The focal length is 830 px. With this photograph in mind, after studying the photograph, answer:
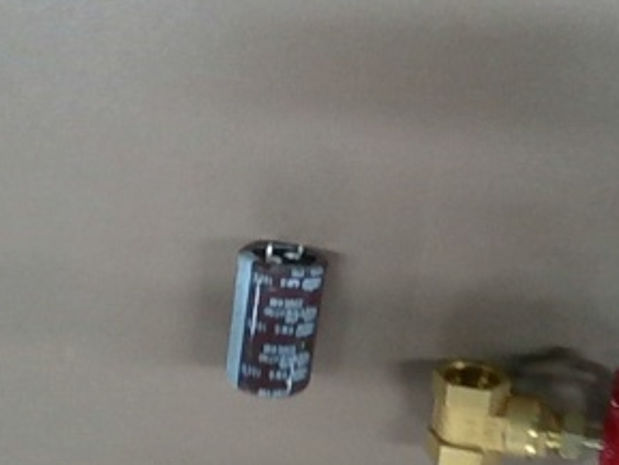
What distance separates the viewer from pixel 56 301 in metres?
0.301

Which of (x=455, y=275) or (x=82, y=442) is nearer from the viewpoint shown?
(x=455, y=275)

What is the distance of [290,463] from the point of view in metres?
0.316

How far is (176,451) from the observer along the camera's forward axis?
31.6cm

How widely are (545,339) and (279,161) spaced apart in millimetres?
115

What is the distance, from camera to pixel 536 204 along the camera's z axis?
11.29 inches

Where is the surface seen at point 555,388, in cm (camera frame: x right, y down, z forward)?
(9.0, 5.8, 30.5)

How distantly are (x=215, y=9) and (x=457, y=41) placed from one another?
0.080 m

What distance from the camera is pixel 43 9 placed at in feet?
0.900

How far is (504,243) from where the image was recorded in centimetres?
29.1

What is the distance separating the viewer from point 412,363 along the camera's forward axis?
0.996ft

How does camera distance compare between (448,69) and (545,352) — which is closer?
(448,69)

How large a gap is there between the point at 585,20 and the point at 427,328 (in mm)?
118

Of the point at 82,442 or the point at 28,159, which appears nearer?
the point at 28,159

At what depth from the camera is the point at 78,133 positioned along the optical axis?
0.935ft

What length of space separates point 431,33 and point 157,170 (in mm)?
103

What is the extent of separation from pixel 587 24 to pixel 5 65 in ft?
0.636

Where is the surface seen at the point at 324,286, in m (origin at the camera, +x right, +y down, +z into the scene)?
(0.005, 0.019, 0.297)

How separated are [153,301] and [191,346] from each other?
0.022 meters

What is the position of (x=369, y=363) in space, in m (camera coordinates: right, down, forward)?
(0.022, 0.048, 0.304)

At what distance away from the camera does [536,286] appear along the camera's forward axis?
0.966ft
